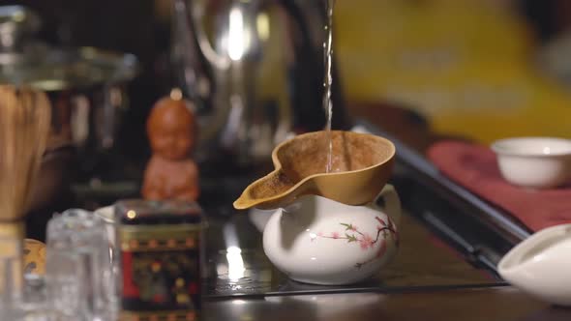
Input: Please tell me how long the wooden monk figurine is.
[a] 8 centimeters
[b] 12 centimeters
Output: [a]
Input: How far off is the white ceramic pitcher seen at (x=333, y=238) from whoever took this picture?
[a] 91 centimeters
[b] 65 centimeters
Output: [a]
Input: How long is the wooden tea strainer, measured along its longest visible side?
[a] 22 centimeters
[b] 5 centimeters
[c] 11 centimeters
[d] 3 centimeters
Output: [c]
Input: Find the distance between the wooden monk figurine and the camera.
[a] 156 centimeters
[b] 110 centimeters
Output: [b]
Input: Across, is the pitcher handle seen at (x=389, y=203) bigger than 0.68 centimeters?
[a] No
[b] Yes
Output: [b]
